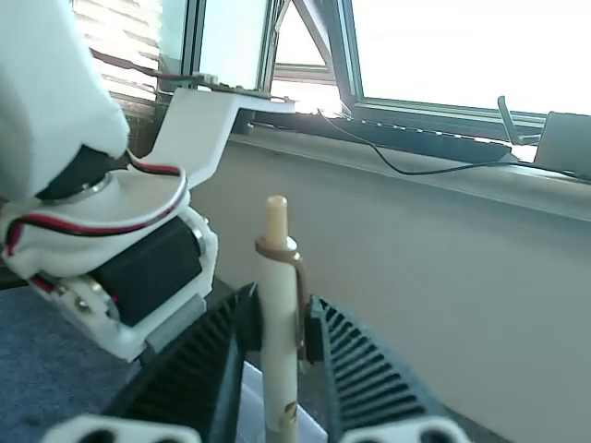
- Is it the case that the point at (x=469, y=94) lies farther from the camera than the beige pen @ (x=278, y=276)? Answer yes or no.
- Yes
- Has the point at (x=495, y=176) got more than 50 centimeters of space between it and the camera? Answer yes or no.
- No
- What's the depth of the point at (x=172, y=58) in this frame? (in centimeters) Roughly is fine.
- 69 centimeters
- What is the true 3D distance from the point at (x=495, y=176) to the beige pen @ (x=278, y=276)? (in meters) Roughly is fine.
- 0.33 meters
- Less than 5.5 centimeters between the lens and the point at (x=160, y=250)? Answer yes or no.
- No
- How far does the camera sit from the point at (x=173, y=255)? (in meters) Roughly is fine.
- 0.13 meters
